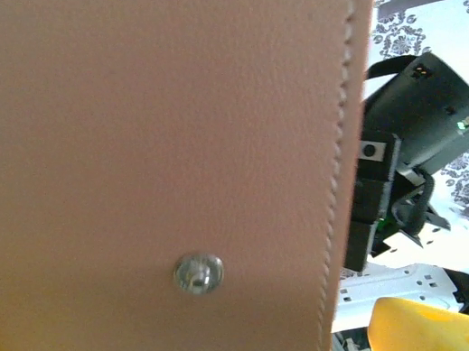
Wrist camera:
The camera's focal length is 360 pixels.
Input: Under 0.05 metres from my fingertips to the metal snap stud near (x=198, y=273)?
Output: yes
